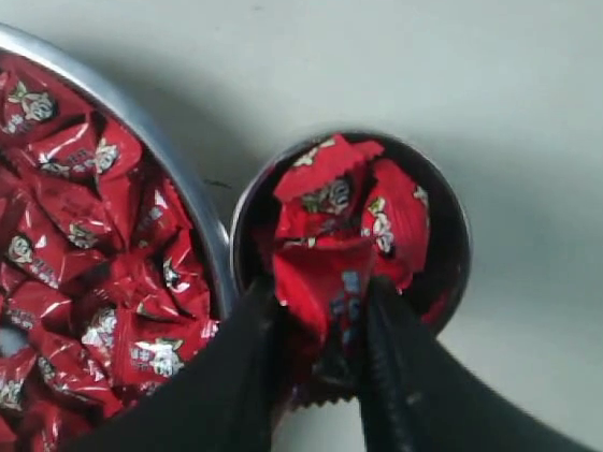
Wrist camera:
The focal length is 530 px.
> Find the true width of the red candy @ (37, 304). (in mm) Return JSON.
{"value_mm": 16}
> Work out how long the red candy @ (37, 304) is. (in mm) Return JSON.
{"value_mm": 25}
